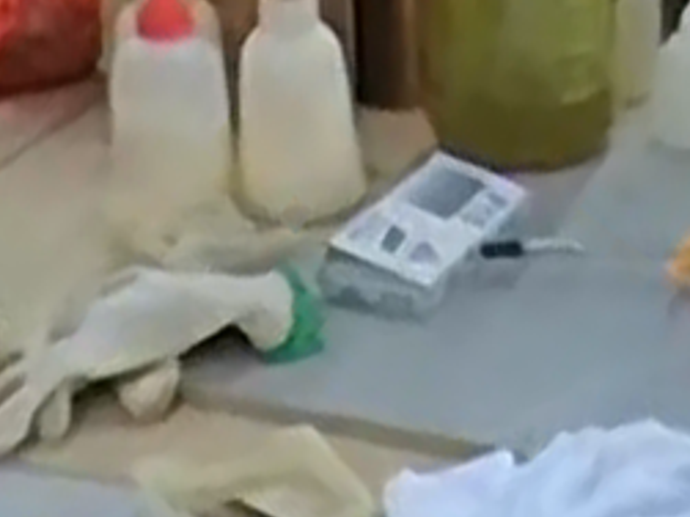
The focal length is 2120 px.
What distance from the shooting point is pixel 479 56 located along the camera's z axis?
1180mm

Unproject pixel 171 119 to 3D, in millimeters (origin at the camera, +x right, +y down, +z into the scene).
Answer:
(-92, -74, 1126)

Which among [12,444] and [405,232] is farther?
[405,232]

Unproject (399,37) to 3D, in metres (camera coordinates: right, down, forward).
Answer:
(0.033, -0.131, 1.248)

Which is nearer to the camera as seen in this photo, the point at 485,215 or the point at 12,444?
the point at 12,444

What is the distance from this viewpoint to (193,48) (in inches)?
43.11

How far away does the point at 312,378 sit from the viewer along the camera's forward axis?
95.5cm

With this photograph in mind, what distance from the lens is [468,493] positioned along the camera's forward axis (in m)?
0.83

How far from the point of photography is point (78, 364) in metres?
0.92

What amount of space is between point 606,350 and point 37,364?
10.47 inches

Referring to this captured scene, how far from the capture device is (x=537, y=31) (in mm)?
1157

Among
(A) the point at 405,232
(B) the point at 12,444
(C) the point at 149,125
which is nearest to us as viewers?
(B) the point at 12,444

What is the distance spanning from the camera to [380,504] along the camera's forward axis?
0.81 metres

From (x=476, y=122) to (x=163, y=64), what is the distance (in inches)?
7.59

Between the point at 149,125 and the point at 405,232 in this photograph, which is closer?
the point at 405,232

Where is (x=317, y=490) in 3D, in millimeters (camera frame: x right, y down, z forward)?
(-11, 92, 846)

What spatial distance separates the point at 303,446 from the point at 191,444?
5.2 cm

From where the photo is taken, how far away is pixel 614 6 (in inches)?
46.49

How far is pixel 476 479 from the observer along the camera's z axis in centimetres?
84.4

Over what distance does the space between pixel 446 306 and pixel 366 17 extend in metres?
0.30

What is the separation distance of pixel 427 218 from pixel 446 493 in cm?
23.3

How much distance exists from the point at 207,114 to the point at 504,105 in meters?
0.17

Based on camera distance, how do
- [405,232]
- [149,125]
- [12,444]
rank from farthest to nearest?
1. [149,125]
2. [405,232]
3. [12,444]
